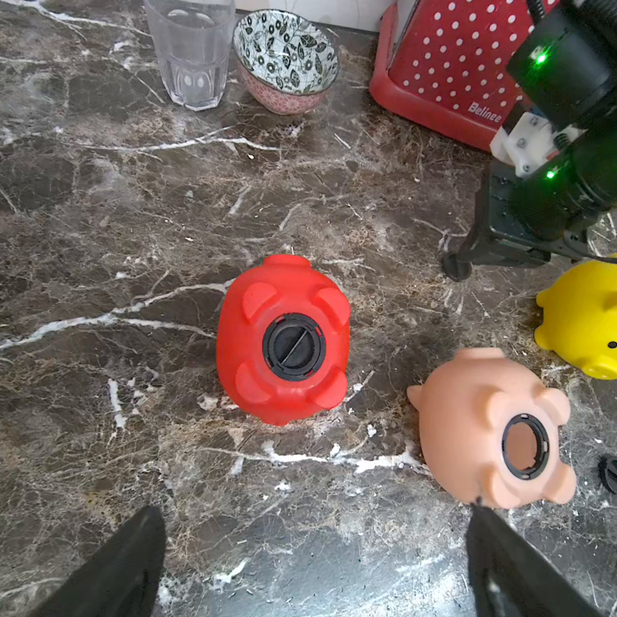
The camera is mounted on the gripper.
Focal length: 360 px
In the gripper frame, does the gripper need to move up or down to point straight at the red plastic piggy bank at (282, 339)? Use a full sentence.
In the gripper frame, pointing straight at the red plastic piggy bank at (282, 339) requires the gripper to move down.
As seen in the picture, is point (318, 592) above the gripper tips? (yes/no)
No.
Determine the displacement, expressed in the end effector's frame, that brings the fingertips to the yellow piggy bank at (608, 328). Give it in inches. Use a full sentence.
The hand-frame displacement from the fingertips to the yellow piggy bank at (608, 328) is 10.9 inches to the right, 2.8 inches down and 9.4 inches forward.
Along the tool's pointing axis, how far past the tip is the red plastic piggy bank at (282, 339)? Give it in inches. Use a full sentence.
The along-axis distance from the fingertips to the red plastic piggy bank at (282, 339) works out to 6.1 inches.
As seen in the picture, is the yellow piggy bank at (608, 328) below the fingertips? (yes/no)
No.
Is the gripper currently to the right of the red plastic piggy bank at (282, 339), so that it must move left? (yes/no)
Yes.
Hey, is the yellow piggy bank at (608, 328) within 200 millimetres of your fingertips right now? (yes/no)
No.
